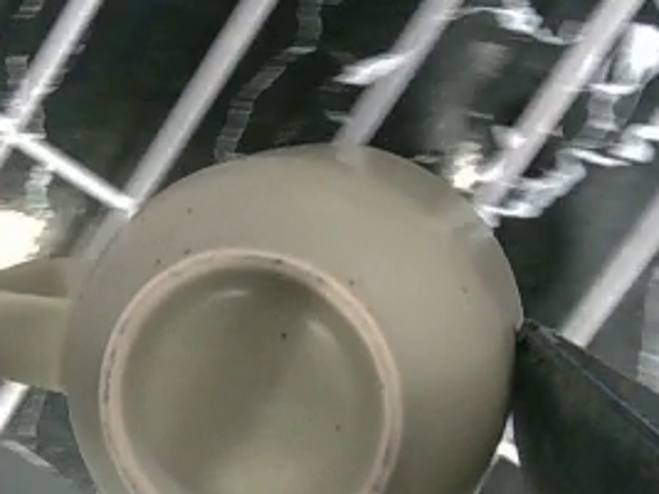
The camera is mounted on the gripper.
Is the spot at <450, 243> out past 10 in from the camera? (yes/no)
no
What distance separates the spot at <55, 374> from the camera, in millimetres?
134
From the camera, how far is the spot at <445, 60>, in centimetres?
21.2
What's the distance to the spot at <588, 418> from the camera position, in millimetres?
117
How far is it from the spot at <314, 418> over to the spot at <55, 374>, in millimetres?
40
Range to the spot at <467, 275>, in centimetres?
13.5
